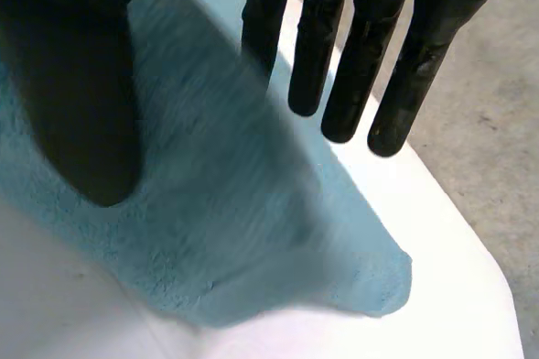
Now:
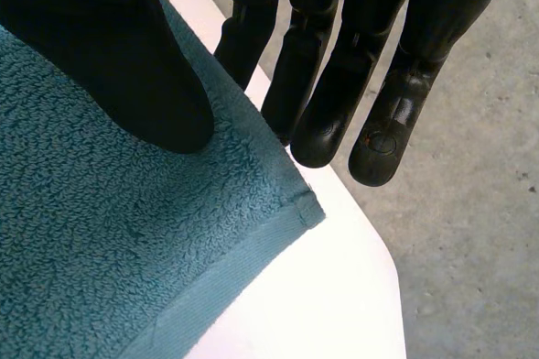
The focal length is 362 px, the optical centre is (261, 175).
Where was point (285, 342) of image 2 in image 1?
[422, 338]
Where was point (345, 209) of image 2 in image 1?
[457, 228]
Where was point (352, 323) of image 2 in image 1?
[473, 332]
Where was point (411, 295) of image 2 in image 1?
[525, 316]
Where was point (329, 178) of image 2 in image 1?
[441, 198]
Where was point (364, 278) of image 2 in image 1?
[480, 294]
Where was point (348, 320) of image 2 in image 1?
[469, 329]
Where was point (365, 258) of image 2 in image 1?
[479, 275]
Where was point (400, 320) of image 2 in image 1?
[517, 337]
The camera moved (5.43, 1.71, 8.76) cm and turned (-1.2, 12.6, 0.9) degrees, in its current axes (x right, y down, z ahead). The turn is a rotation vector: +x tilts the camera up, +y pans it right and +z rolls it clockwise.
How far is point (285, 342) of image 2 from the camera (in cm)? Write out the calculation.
In image 1: (422, 338)
Lens distortion: small
Corrected for the turn = (422, 338) rotated by (1.2, -12.6, -0.9) degrees = (335, 316)
Shift in x = 335 - 285 = 50 px
Pixels from centre = 335 - 261 = 74 px
Depth = (focal length * move right - pixels from centre * move ahead) / shift = (362 * 5.43 - 74 * 8.76) / 50 = (1965.66 - 648.24) / 50 = 1317.42 / 50 = 26.3 cm
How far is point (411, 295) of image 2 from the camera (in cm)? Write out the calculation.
In image 1: (525, 316)
Lens distortion: small
Corrected for the turn = (525, 316) rotated by (1.2, -12.6, -0.9) degrees = (419, 288)
Shift in x = 419 - 411 = 8 px, too small to triangulate
Depth by eye ≈ 58.1 cm
